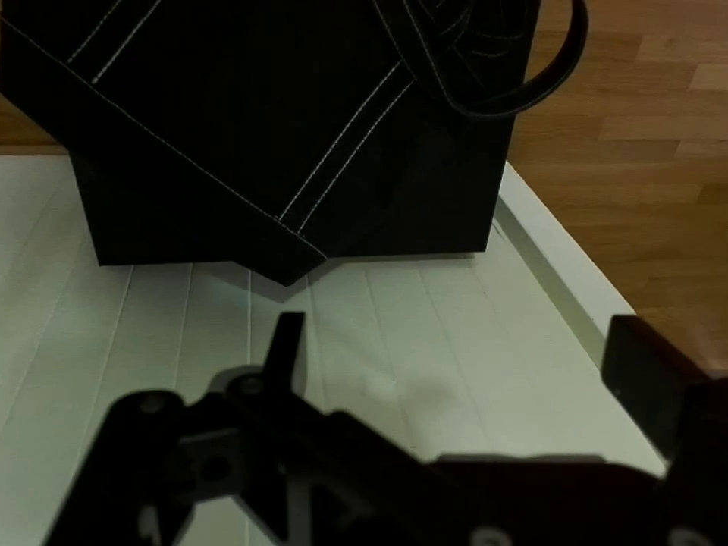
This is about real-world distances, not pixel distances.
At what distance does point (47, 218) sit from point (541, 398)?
31.15 inches

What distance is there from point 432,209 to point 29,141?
82.6cm

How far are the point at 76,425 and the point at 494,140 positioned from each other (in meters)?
0.563

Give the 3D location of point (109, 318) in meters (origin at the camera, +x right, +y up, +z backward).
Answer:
(-0.322, -0.058, -0.694)

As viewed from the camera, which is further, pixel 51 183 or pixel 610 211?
pixel 610 211

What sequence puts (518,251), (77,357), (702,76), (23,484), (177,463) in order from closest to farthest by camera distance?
(177,463)
(23,484)
(77,357)
(518,251)
(702,76)

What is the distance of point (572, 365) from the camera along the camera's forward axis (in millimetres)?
701

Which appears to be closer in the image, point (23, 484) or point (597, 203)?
point (23, 484)

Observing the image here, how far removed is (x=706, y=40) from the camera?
115.1cm

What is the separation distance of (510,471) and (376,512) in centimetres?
3.0

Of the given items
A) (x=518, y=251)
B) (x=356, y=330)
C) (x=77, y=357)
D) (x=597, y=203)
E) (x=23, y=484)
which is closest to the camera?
(x=23, y=484)

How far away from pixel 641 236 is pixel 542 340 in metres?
0.870

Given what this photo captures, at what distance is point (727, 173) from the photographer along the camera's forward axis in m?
1.358

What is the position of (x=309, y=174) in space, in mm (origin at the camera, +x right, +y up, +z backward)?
(-58, 106, -594)

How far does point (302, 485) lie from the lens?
94mm

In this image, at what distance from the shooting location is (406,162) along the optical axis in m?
0.628

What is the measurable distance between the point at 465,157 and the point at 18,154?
89.1cm

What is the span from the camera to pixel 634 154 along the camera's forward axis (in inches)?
51.02

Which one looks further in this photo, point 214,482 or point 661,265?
point 661,265

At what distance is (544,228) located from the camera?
37.03 inches

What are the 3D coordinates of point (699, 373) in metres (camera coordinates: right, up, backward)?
(0.075, -0.023, -0.127)

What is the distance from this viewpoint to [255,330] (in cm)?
70.4

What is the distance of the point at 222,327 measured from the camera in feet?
2.307
